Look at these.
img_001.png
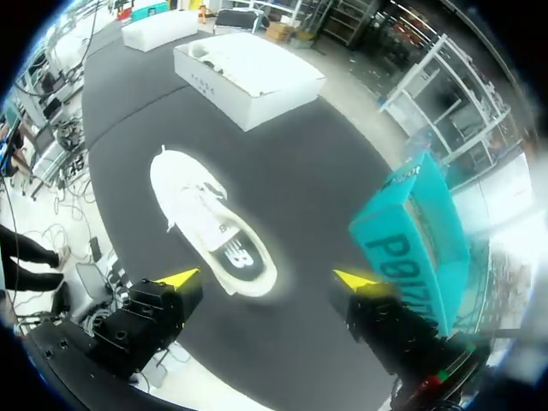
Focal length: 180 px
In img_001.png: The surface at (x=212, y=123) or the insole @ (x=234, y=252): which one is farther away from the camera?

The surface at (x=212, y=123) is the more distant one.

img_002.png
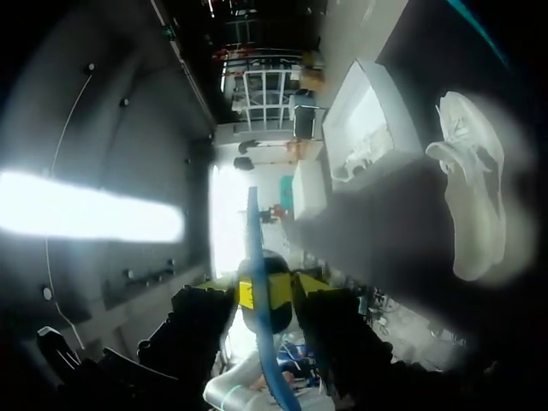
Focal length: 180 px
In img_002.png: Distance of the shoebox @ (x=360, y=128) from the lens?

The depth is 20.9 in.

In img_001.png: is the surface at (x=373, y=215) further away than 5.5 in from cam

yes

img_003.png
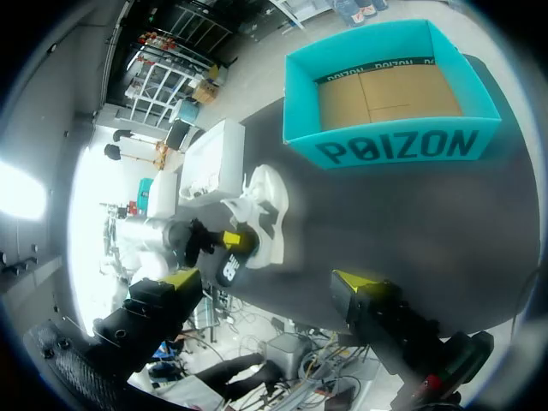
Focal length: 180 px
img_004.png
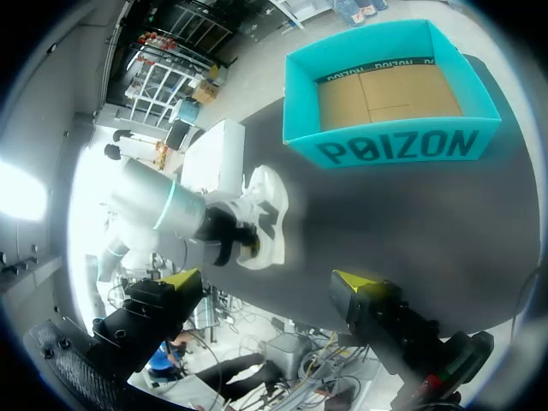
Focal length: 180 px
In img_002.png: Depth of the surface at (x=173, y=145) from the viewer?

Around 133.4 in.

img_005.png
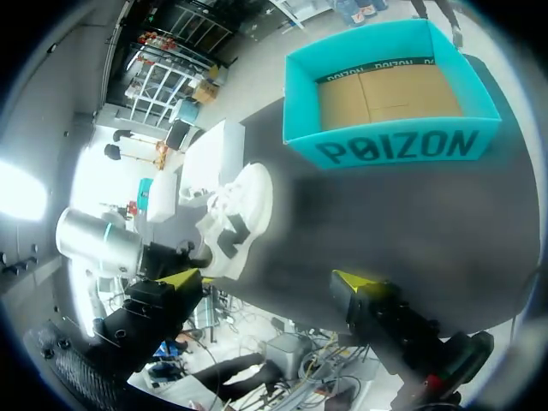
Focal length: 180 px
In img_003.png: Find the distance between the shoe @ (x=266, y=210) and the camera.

Depth: 18.3 in.

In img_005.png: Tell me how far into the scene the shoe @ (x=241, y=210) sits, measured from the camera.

Close to 14.1 in.

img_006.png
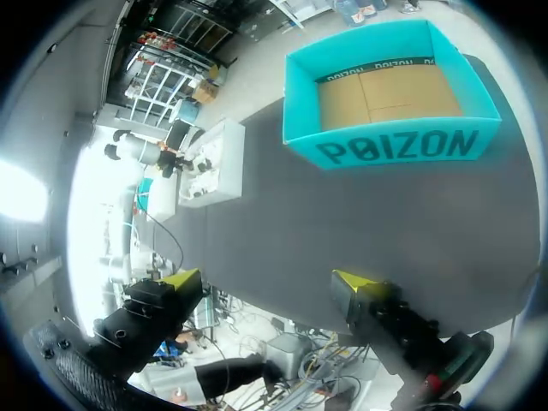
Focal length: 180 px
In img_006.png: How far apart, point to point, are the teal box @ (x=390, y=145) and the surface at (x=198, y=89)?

Somewhere around 131.7 in.

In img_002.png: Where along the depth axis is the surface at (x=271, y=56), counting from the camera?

92.1 in.

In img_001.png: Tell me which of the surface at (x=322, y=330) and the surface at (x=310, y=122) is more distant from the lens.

The more distant is the surface at (x=310, y=122).

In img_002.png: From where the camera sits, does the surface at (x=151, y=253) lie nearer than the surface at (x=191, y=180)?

yes

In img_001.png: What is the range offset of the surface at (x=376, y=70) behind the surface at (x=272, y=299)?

It's 100.0 in farther away.

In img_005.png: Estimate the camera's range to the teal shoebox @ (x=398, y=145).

Depth: 9.3 in.

